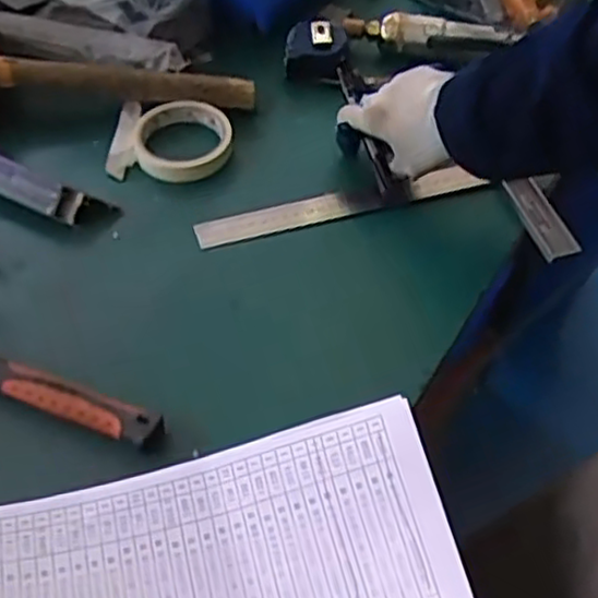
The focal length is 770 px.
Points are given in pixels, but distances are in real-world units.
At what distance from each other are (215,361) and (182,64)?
294mm

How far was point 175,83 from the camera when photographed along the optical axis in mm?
744

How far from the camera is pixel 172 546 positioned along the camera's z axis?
0.33 metres

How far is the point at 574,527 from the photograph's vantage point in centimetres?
59.6

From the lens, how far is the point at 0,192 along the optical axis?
64.6 centimetres

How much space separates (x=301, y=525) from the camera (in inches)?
12.68

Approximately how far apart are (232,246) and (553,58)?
0.28m

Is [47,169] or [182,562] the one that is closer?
[182,562]

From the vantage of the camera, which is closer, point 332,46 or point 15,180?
point 15,180

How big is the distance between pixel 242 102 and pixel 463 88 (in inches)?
9.18

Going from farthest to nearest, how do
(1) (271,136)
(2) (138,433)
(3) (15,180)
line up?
(1) (271,136), (3) (15,180), (2) (138,433)

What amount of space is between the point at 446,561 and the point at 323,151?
0.51 m

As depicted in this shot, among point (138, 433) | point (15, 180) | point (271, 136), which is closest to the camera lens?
point (138, 433)

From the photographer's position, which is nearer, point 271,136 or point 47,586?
point 47,586

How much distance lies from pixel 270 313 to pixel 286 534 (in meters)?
0.39

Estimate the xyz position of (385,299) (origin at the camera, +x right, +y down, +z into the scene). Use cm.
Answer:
(8.1, 0.1, 72.6)

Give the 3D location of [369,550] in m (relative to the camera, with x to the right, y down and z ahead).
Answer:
(0.029, 0.103, 0.312)

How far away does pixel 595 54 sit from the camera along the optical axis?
517 mm

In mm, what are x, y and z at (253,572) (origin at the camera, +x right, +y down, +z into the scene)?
(-19, 116, 319)

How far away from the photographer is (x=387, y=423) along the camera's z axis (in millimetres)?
332

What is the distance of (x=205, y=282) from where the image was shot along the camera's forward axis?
66.4cm

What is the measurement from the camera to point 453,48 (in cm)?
80.6

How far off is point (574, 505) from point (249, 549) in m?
0.37
